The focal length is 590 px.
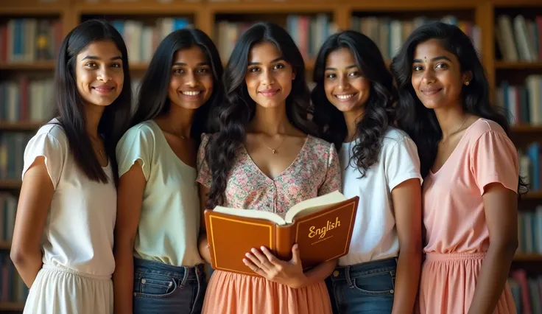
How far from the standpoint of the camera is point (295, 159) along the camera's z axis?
2.11 metres

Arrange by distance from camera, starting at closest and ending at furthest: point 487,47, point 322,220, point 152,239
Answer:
point 322,220
point 152,239
point 487,47

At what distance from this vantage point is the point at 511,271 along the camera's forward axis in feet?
12.8

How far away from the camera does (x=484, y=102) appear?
2.11 meters

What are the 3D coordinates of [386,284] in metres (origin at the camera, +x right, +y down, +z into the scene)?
(0.40, 0.44, 2.04)

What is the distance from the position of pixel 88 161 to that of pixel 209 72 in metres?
0.60

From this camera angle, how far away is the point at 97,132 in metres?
2.15

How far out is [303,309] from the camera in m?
1.96

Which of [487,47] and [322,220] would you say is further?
[487,47]

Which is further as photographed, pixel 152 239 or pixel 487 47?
pixel 487 47

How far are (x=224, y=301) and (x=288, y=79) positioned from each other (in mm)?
813

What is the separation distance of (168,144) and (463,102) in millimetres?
1087

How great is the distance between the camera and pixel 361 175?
2.11 meters

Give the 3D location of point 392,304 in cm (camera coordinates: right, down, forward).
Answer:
(42, 51, 203)

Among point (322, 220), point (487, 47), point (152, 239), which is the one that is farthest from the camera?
point (487, 47)

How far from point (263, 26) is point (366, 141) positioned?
22.3 inches

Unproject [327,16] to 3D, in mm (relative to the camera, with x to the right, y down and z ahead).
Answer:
(380, -947, 3982)

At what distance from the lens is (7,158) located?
3.92 meters

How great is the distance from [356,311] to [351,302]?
0.11 ft

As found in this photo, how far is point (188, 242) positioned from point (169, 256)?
0.08 meters

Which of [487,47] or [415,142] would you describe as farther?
[487,47]

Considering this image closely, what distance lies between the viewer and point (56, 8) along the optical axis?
152 inches

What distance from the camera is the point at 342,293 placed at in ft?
6.87
